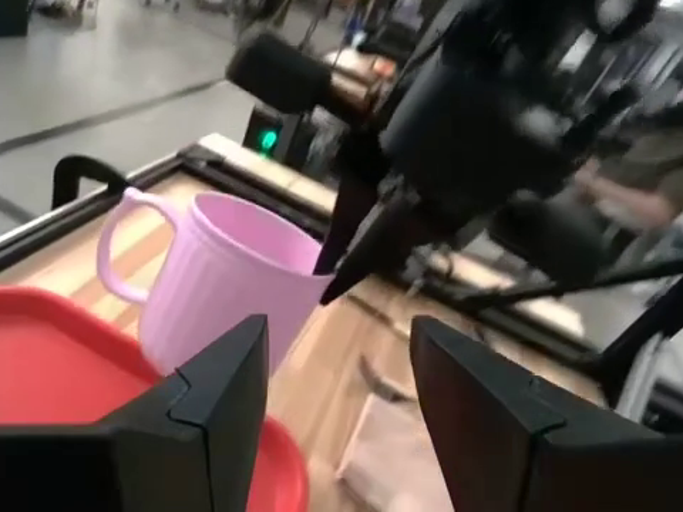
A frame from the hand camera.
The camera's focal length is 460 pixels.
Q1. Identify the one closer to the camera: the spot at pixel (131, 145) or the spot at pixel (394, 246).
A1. In the comparison between the spot at pixel (131, 145) and the spot at pixel (394, 246), the closer to the camera is the spot at pixel (394, 246).

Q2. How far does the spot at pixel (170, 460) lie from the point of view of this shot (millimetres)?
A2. The camera sees the spot at pixel (170, 460) at a depth of 49 millimetres.

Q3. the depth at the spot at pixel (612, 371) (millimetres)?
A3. The range from the camera to the spot at pixel (612, 371) is 691 millimetres.

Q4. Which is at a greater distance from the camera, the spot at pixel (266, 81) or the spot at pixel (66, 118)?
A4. From the camera's viewpoint, the farther of the spot at pixel (266, 81) and the spot at pixel (66, 118) is the spot at pixel (66, 118).

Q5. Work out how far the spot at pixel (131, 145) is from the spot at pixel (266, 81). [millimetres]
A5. From the spot at pixel (131, 145) to the spot at pixel (266, 81) it is 2666 millimetres.

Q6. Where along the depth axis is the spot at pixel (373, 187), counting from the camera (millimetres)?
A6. The distance between the camera and the spot at pixel (373, 187) comes out to 213 millimetres.

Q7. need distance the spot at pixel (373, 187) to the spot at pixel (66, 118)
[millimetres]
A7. The spot at pixel (373, 187) and the spot at pixel (66, 118) are 2867 millimetres apart.

